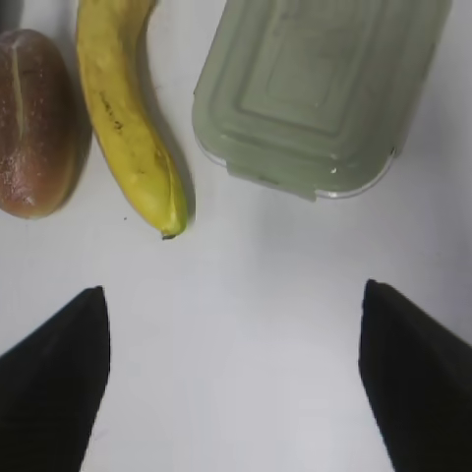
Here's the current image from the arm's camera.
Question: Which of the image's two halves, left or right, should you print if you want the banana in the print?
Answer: left

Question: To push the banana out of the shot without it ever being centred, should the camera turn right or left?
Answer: right

